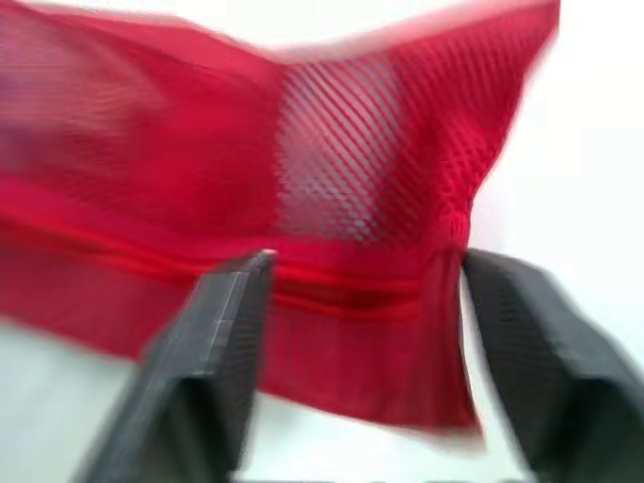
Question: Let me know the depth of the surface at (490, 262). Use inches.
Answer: 3.5

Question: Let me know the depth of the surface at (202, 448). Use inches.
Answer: 2.5

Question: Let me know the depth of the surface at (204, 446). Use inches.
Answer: 2.5

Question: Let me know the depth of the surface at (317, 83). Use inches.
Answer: 6.3

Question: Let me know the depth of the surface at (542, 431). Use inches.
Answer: 2.6

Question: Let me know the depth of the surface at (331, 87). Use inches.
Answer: 6.1

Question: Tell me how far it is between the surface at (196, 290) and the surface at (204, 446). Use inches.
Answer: 1.1

